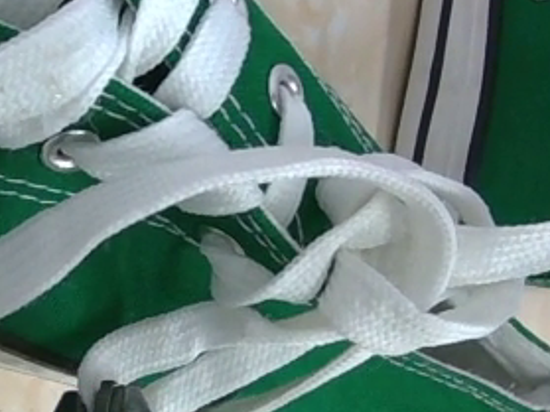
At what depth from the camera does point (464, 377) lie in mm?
204

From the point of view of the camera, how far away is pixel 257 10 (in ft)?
0.464

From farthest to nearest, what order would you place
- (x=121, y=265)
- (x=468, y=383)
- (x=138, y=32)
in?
(x=468, y=383) > (x=121, y=265) > (x=138, y=32)

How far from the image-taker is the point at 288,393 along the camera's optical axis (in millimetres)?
176

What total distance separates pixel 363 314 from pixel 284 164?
27mm

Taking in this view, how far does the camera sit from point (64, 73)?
10.8 cm

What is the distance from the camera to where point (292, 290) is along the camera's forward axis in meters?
0.135

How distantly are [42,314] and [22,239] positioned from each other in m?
0.019

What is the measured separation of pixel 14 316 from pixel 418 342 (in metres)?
0.064

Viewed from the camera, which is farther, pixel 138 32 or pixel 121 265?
pixel 121 265

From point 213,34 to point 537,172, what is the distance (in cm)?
17.4

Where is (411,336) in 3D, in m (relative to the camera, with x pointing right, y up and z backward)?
(0.020, -0.020, -0.135)

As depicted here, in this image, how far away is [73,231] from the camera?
0.396 ft

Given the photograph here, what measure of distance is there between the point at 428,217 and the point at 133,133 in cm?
4.6

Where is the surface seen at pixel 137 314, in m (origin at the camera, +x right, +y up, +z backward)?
(-0.025, -0.019, -0.150)

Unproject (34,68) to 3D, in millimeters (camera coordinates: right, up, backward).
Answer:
(-30, 17, -105)

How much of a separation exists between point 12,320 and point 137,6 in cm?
5.3

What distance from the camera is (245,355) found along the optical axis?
144 millimetres

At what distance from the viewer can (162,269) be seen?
5.88 inches

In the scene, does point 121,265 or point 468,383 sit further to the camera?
point 468,383

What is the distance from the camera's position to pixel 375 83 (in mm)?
287

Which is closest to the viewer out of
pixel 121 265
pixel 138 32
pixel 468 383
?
pixel 138 32
